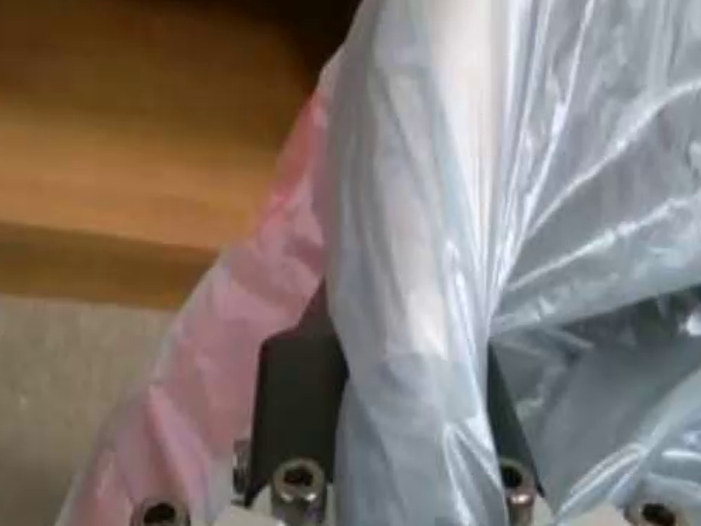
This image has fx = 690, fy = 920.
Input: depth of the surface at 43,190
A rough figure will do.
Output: ~408 mm
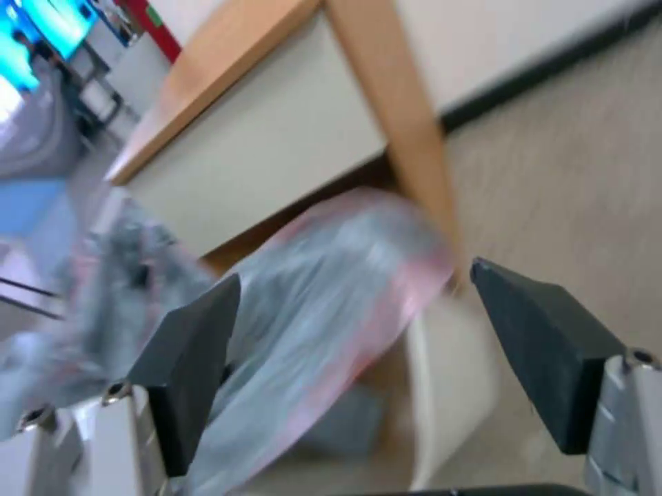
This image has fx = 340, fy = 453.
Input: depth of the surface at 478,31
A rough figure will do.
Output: ~600 mm
